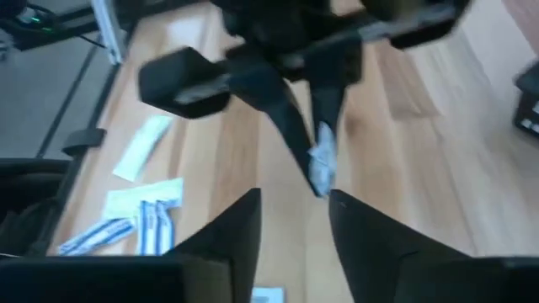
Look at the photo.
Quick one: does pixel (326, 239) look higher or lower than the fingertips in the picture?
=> In the picture, pixel (326, 239) appears lower than the fingertips.
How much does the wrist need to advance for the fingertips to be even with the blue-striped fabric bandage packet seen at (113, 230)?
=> 12.8 centimetres forward.
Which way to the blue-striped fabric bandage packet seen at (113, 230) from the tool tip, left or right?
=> It's left for the blue-striped fabric bandage packet seen at (113, 230).
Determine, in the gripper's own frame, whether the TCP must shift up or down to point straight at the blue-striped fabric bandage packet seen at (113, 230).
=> For pointing at the blue-striped fabric bandage packet seen at (113, 230), the required vertical shift in gripper coordinates is down.
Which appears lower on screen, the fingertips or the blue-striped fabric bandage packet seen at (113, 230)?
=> The blue-striped fabric bandage packet seen at (113, 230) is lower in the image.
